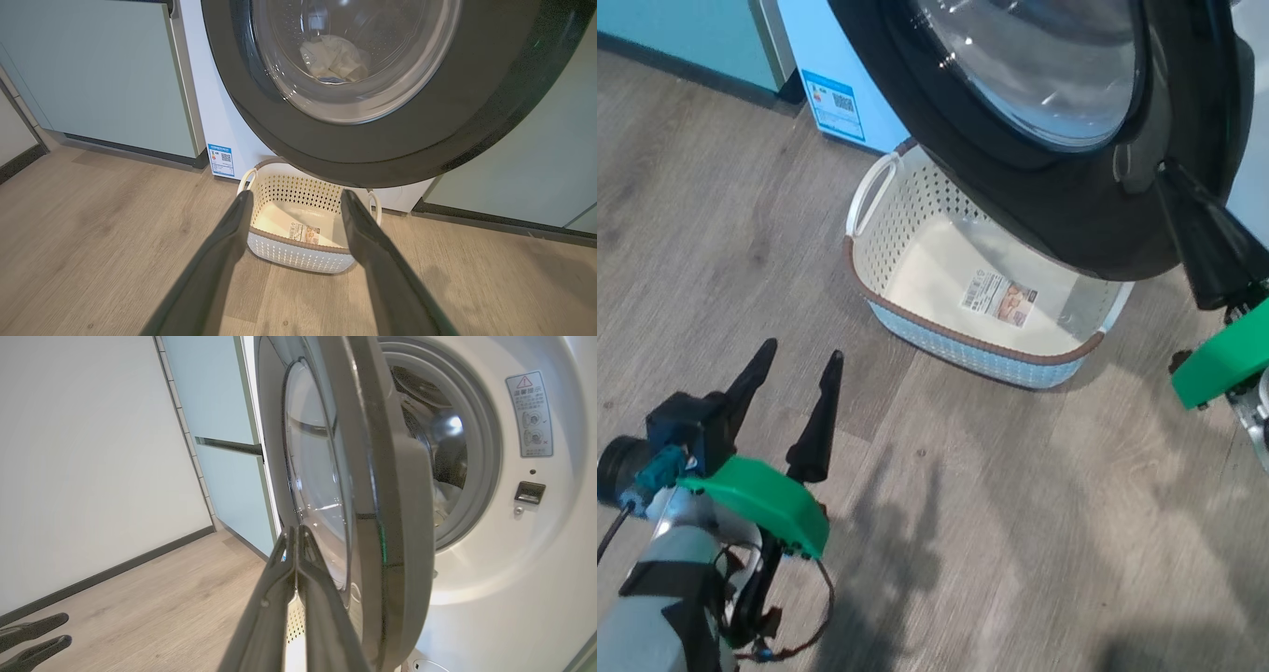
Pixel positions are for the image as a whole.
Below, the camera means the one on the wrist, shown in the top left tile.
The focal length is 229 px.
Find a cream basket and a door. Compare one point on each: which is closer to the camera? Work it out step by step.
Cream basket: at (299, 254), depth: about 43.7 cm
Door: at (444, 140), depth: about 26.1 cm
Compare the depths: 26.1 < 43.7
Closer to the camera: door
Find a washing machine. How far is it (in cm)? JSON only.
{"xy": [224, 117], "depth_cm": 53.3}
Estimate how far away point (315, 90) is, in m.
0.464
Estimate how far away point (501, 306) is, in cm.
49.1
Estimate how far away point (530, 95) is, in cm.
18.9
